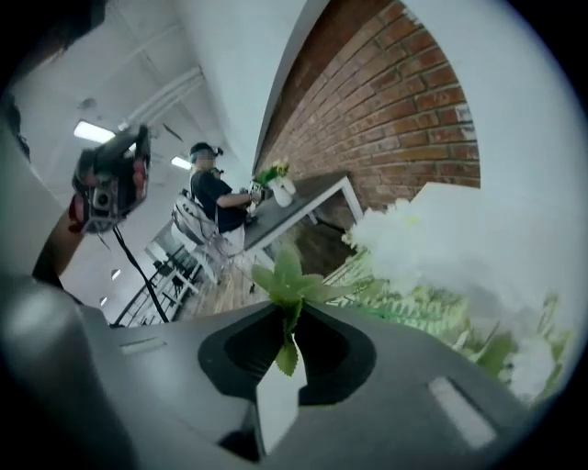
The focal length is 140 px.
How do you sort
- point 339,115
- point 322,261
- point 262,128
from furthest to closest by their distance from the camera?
1. point 322,261
2. point 262,128
3. point 339,115

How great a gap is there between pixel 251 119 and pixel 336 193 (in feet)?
3.524

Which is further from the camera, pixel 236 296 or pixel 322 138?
pixel 236 296

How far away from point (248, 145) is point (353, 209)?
6.180 feet

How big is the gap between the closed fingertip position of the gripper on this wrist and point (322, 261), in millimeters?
1440

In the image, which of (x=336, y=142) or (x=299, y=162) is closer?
(x=336, y=142)

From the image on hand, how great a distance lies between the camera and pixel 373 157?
0.575m

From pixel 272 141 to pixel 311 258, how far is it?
57.40 inches

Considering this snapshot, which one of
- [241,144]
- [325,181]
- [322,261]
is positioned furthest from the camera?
[241,144]

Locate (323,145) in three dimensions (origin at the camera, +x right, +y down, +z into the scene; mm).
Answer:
(213, -576, 824)

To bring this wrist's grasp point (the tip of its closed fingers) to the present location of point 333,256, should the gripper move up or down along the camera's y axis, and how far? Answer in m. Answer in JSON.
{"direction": "down", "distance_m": 0.206}

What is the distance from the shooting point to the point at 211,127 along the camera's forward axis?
2.763 meters

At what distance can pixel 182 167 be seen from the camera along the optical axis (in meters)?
3.218

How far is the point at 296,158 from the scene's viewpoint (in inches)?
50.51

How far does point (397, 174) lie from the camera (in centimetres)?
52.2

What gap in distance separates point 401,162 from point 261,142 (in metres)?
1.638

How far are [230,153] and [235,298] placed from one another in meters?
4.405

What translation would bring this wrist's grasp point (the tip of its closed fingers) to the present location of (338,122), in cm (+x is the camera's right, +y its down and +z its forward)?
(24.9, -62.0, 48.2)

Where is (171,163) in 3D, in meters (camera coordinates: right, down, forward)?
(-3.235, -1.844, 2.820)

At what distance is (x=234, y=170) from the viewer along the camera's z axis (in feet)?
14.411

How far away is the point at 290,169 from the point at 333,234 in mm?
963

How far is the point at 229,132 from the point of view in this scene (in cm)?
235.3

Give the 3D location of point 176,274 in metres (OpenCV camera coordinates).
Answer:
(-3.877, 1.415, 3.814)

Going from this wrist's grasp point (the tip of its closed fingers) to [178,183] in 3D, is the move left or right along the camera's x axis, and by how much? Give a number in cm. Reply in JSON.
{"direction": "left", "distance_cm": 336.5}

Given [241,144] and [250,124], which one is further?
[241,144]

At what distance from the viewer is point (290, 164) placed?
4.943ft

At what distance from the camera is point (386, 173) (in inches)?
22.49
